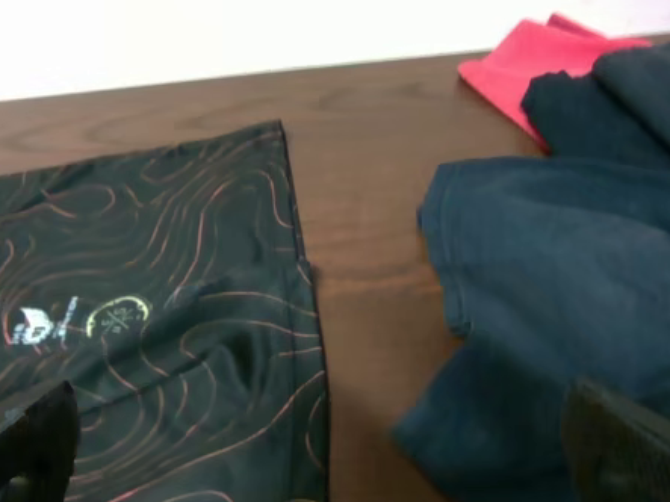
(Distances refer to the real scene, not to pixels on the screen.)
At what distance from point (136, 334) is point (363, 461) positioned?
0.480 feet

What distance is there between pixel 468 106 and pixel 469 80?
0.141 feet

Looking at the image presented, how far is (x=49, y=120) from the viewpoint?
517 millimetres

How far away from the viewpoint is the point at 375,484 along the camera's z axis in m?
0.233

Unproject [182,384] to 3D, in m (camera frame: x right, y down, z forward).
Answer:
(-0.088, 0.077, 0.278)

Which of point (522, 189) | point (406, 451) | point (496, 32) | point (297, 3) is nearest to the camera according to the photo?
point (406, 451)

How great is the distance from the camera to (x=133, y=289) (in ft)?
1.091

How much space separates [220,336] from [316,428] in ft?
0.271

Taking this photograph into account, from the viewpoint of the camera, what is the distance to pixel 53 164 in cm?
45.4

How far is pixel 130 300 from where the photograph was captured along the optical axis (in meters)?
0.326

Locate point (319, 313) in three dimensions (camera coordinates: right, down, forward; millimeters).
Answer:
(-10, 39, 309)

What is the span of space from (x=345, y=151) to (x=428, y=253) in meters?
0.161

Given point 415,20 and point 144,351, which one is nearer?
point 144,351

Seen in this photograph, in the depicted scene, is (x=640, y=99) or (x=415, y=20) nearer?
(x=640, y=99)

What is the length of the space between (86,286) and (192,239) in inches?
3.16

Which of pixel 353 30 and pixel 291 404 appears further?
pixel 353 30

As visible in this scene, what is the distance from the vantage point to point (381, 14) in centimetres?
51.6

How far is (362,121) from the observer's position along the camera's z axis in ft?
1.543

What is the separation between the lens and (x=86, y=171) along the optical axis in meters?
0.438

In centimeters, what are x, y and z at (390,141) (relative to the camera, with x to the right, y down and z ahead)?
(5.0, -9.8, 44.1)

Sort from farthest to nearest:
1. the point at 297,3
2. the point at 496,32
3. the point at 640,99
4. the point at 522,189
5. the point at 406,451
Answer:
the point at 496,32 → the point at 297,3 → the point at 640,99 → the point at 522,189 → the point at 406,451

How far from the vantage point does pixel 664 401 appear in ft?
0.738

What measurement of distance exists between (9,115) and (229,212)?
0.343m
